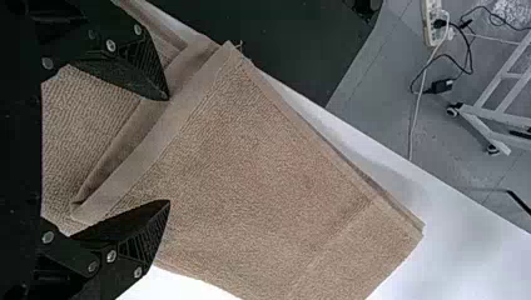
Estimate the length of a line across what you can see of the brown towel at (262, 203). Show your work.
Actual size ≈ 16.3 cm
Endpoints: (194, 276), (322, 141)
Apparent size = √((322 - 194)² + (276 - 141)²) = 186 px
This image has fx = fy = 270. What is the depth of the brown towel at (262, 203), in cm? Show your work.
Depth = focal length · actual size / apparent size = 270 · 16.3 / 186 = 23.7 cm
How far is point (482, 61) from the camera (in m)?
1.29
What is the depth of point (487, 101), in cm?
137.5
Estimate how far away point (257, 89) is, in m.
0.21
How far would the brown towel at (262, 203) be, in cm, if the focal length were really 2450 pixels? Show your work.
Depth = focal length · actual size / apparent size = 2450 · 16.3 / 186 = 214.7 cm
